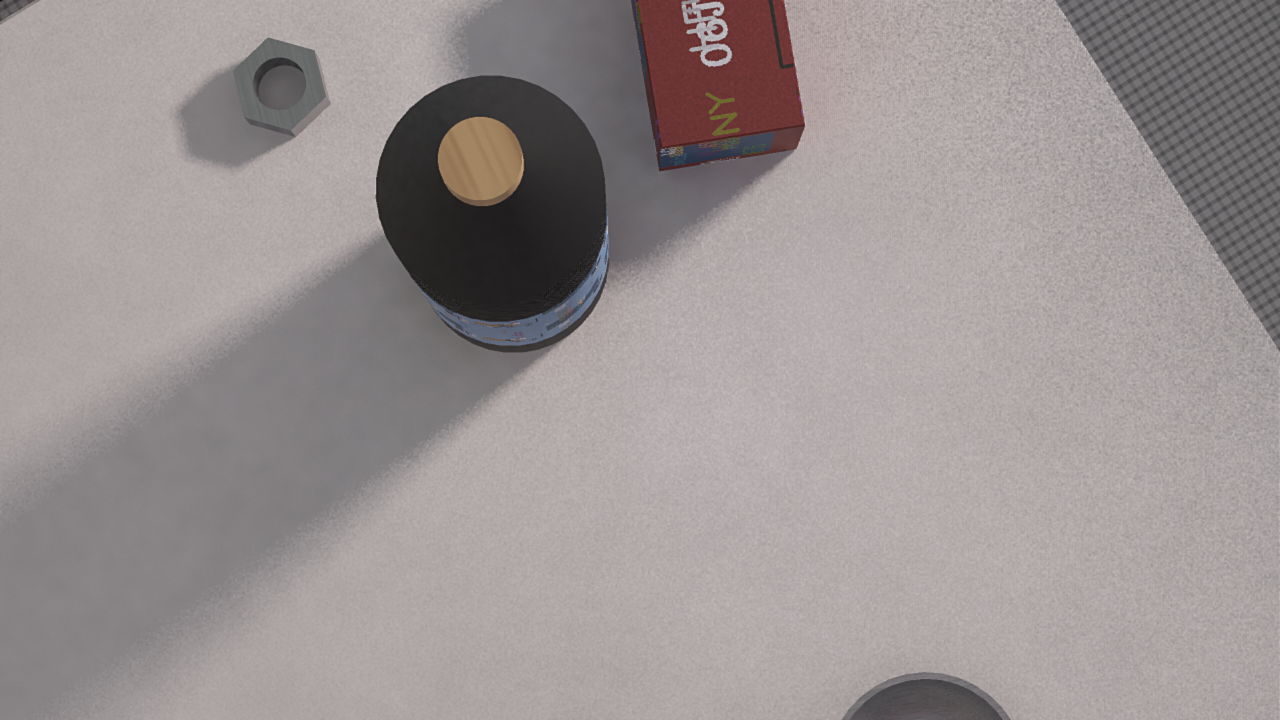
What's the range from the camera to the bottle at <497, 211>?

3.5 feet.

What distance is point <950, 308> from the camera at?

4.4 feet.

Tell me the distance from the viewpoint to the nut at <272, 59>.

4.4 feet.

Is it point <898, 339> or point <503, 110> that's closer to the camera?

Point <503, 110>.

